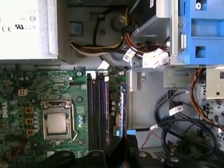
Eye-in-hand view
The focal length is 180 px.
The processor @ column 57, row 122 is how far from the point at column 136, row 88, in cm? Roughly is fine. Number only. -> 15
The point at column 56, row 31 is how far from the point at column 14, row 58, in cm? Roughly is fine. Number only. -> 4
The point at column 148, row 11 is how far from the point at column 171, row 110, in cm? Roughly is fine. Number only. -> 18
